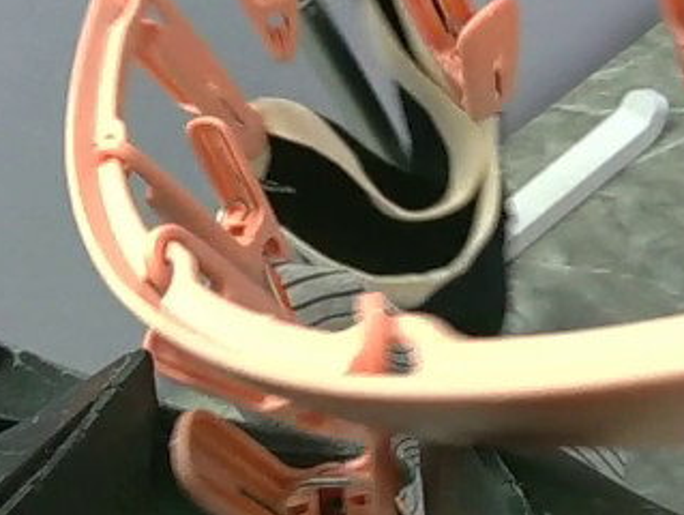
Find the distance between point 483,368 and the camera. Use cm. approx. 9.7 centimeters
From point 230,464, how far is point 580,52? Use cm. approx. 61.1 centimeters
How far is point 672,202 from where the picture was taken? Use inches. approx. 22.3 inches
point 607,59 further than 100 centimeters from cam no
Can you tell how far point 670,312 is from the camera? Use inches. approx. 20.4 inches
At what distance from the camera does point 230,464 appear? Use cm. approx. 14.5 centimeters
